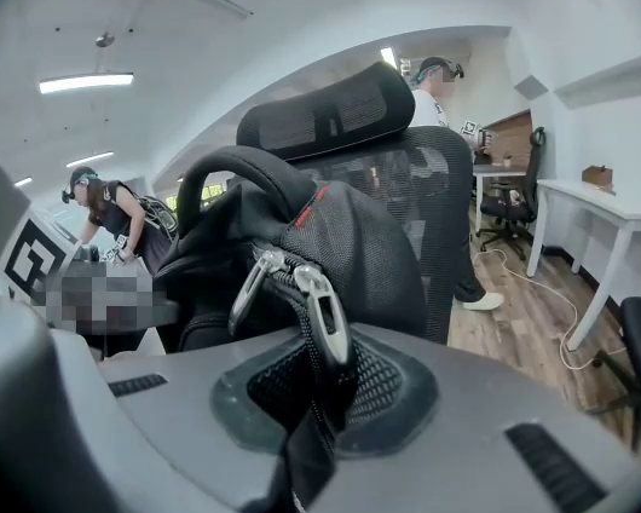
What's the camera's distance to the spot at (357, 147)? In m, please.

0.295 meters

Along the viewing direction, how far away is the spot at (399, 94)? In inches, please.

8.1 inches

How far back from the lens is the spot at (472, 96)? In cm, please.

191.0 centimeters

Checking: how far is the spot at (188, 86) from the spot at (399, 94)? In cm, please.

414.4 centimeters

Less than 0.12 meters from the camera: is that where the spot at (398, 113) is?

No

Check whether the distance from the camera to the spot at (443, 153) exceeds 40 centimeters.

No

